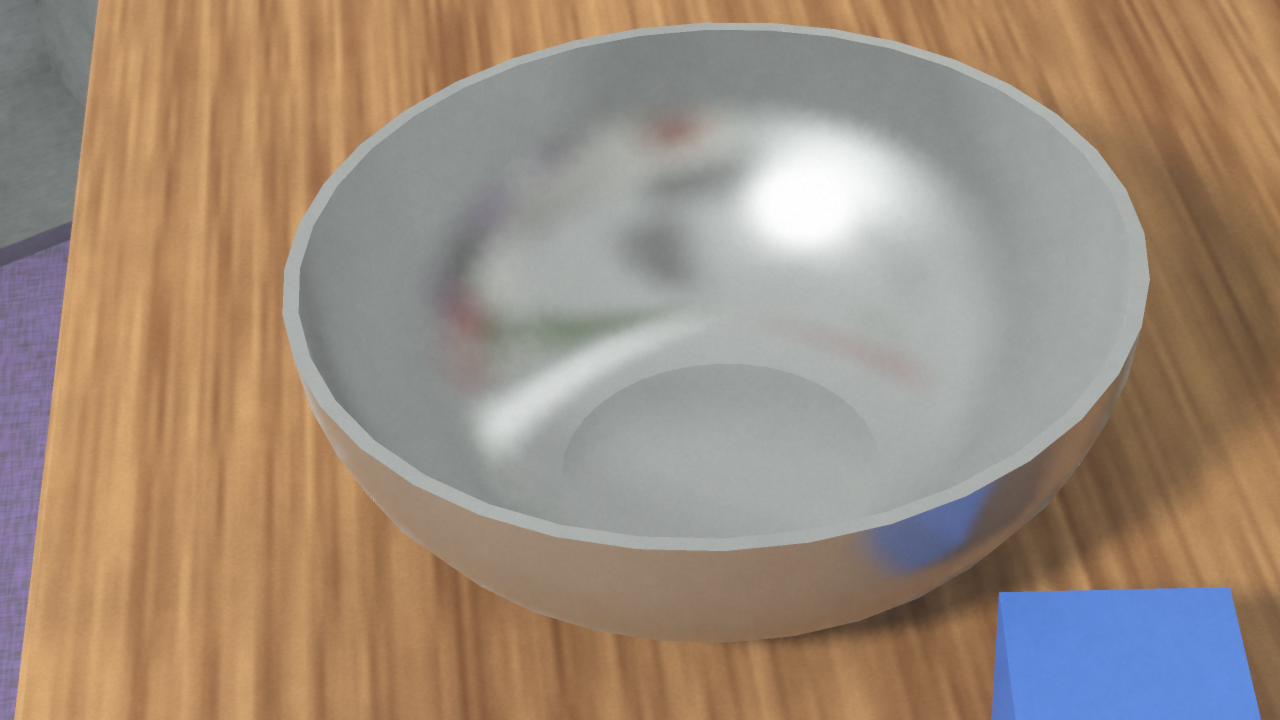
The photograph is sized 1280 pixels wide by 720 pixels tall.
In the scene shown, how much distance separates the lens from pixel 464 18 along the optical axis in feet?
2.12

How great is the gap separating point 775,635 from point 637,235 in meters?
0.13

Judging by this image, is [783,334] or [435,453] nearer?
[435,453]

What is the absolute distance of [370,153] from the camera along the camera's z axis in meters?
0.50

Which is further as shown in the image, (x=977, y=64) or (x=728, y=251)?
(x=977, y=64)

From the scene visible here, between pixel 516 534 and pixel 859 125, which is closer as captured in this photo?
pixel 516 534

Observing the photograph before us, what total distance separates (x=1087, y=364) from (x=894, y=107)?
8.1cm

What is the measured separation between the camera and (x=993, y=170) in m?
0.51

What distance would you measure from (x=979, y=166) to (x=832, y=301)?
4.4cm

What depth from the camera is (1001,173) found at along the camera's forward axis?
0.51 metres

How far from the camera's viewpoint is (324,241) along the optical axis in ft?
1.59

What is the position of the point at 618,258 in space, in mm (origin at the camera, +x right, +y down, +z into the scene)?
(-5, -22, 536)

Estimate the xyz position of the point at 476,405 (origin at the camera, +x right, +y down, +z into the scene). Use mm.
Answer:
(-34, 9, 508)

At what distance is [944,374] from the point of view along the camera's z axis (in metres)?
0.51

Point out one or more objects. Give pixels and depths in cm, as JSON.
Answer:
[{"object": "bowl", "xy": [717, 324], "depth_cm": 53.3}]

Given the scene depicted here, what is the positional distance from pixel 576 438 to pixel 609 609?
92 mm

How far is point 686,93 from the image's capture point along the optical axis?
1.751 feet

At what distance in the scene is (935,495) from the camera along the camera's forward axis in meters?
0.41
